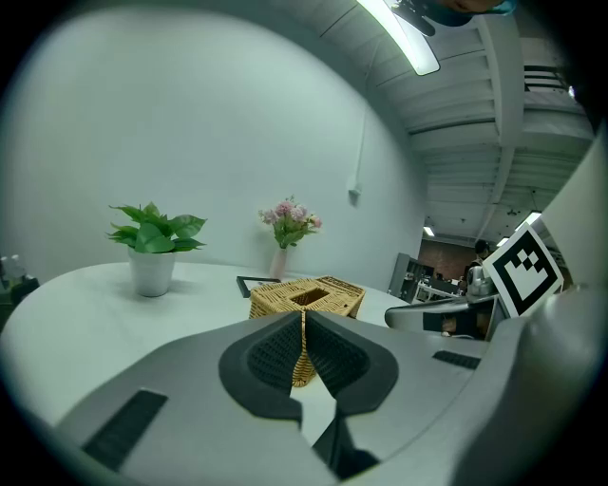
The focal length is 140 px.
Q: Estimate how far from the lens the box seen at x=306, y=298 is.
A: Around 25.3 cm.
Q: Quick one: depth of the surface at x=268, y=356?
A: I'd estimate 6.6 cm.
Q: How far does the camera sit from the surface at x=396, y=154?
A: 121.6 cm or so.
Q: What's the camera depth reading for the surface at x=331, y=151?
A: About 76.0 cm from the camera.
Q: Estimate how far from the lens the surface at x=342, y=300 is.
A: Somewhere near 23.7 cm.
Q: The surface at x=423, y=306 and the surface at x=437, y=229: which is further from the camera?
A: The surface at x=437, y=229 is more distant.
